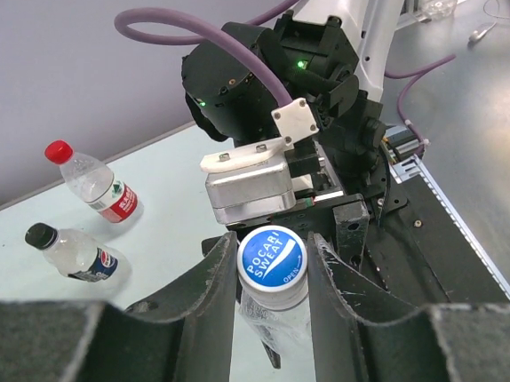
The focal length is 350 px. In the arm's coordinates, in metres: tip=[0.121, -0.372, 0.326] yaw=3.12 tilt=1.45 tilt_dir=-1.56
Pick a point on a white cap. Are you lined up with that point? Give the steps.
White cap: pixel (272, 253)
Where the gripper would land, going straight down: (350, 354)
Error right in the picture: about 0.001 m
Error up in the picture: about -0.008 m (measured in the arm's xy plane; from this camera angle, the point appears above the landing spot)
Picture right, in the arm's axes = (cos(yaw), sin(yaw)) = (cos(3.12), sin(3.12)) = (-1.000, 0.022)
Picture up, in the arm's axes = (-sin(yaw), cos(yaw)) = (-0.022, -1.000)
Move = error right * picture right + error up * picture up = 0.001 * (-1.000, 0.022) + (-0.008) * (-0.022, -1.000) = (-0.001, 0.008) m
Goal = tip + move = (0.121, -0.372) + (-0.001, 0.008) = (0.120, -0.364) m
Length of the move = sqrt((-0.001)^2 + 0.008^2) = 0.008 m
Lined up (within 0.02 m)? 0.008 < 0.02, so yes
